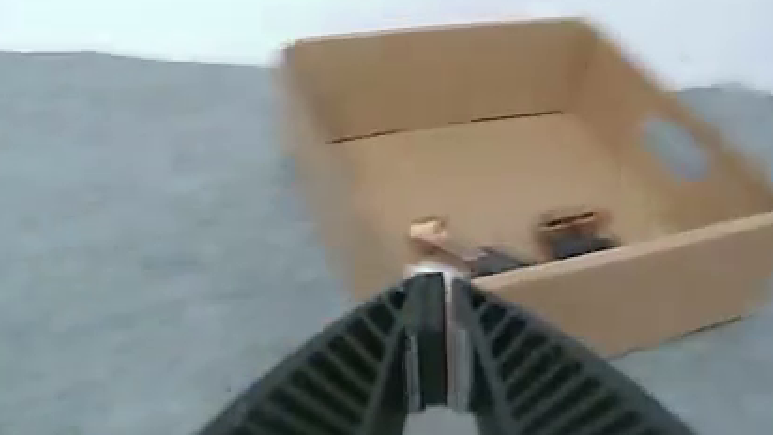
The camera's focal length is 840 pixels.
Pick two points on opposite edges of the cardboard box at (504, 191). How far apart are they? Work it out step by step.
Real span ≈ 21.7 cm
Endpoints: (311, 207), (760, 172)
Span in pixels = sqrt((760 - 311)^2 + (207 - 172)^2) = 450 px
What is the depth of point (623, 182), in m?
0.487
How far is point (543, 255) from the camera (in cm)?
42.4
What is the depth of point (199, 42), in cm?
51.2
